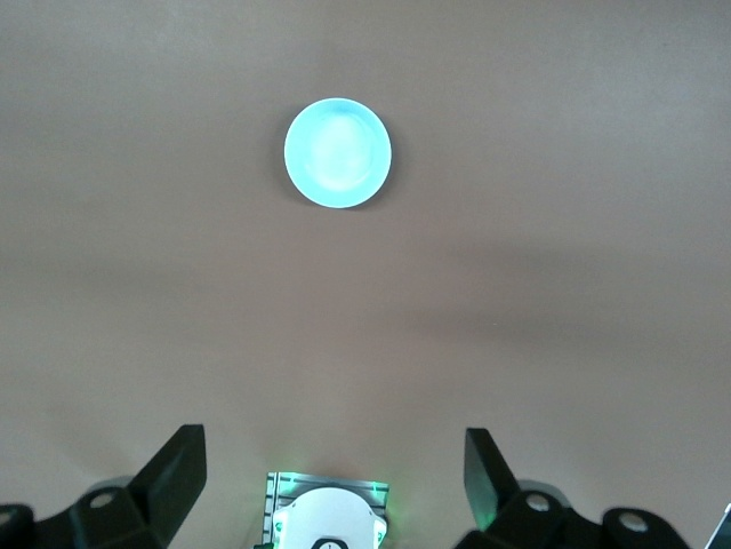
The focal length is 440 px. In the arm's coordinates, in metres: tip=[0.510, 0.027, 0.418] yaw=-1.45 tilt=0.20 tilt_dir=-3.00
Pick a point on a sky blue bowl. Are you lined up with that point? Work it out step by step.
Sky blue bowl: at (336, 143)
Going straight down, the gripper lands at: (354, 219)
Error right in the image: about -0.020 m
Error up in the image: about 0.093 m
Image right, in the arm's axes = (cos(yaw), sin(yaw)) = (cos(-1.45), sin(-1.45)) = (0.121, -0.993)
Image up, in the arm's axes = (-sin(yaw), cos(yaw)) = (0.993, 0.121)
Move = error right * image right + error up * image up = -0.020 * (0.121, -0.993) + 0.093 * (0.993, 0.121) = (0.090, 0.031) m
Target = tip + move = (0.510, 0.027) + (0.090, 0.031) = (0.600, 0.058) m
Length of the move = sqrt(0.090^2 + 0.031^2) = 0.095 m
Lined up (within 0.02 m)? 0.095 >= 0.02, so no
